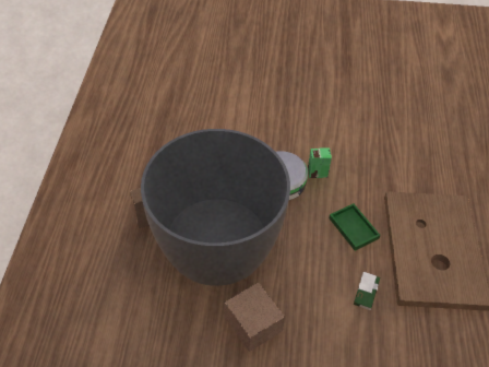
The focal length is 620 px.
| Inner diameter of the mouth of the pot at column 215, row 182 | 7.8 inches |
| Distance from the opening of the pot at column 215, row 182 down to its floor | 5.5 inches |
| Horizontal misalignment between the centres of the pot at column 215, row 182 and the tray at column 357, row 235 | 8.6 inches |
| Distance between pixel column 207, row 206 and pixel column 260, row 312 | 8.8 inches |
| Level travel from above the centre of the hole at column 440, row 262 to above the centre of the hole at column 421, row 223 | 2.8 inches |
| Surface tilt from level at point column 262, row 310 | 0° |
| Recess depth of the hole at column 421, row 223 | 0.3 inches |
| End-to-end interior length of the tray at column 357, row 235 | 2.5 inches |
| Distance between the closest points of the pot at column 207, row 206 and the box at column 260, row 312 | 0.9 inches |
